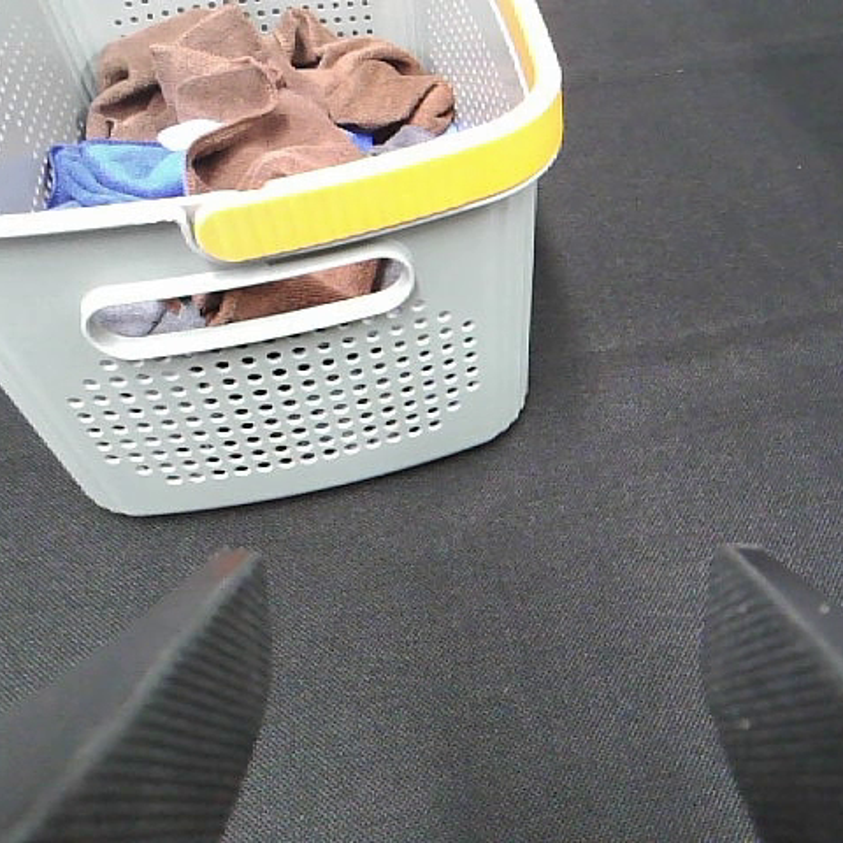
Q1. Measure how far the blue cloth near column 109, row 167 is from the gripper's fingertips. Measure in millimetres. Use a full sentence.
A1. From the fingertips, the distance to the blue cloth near column 109, row 167 comes to 449 millimeters.

